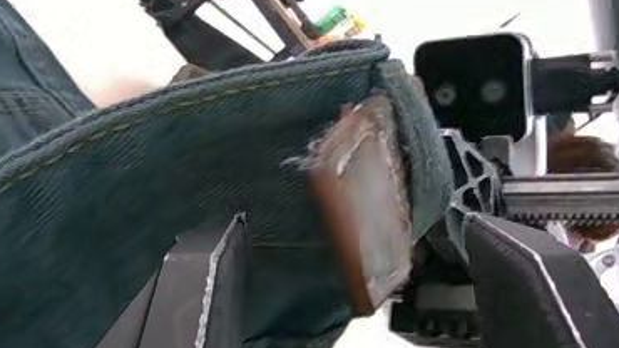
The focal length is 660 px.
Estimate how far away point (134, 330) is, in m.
0.070
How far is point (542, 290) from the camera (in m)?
0.073
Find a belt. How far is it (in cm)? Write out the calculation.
Pixel: (362, 203)
Endpoints: (342, 115), (377, 309)
Size in the image = √((377 - 342)² + (309 - 115)²) = 197 px
Actual size ≈ 3.2 cm
Distance = focal length × actual size / size in the image = 660 × 3.2 / 197 = 10.7 cm
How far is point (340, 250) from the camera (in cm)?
10.3
